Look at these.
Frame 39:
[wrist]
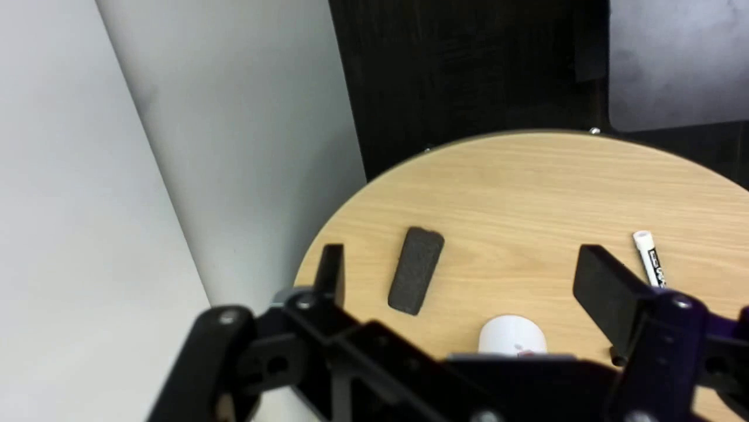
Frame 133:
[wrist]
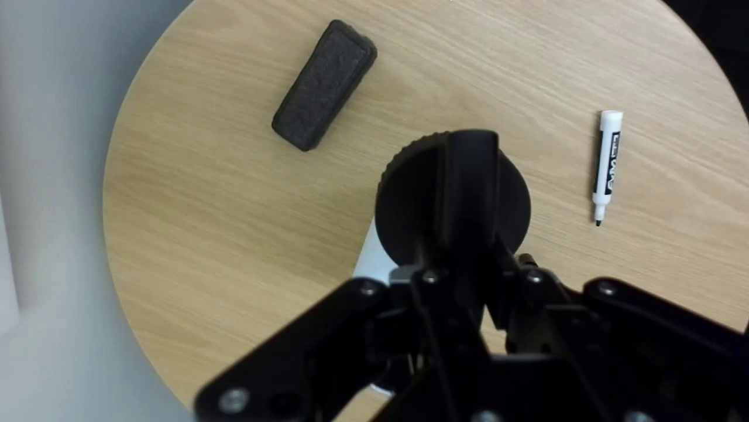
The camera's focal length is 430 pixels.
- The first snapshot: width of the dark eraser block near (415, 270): 1.9 in
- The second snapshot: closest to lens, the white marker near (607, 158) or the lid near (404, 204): the lid
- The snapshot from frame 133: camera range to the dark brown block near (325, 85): 16.3 in
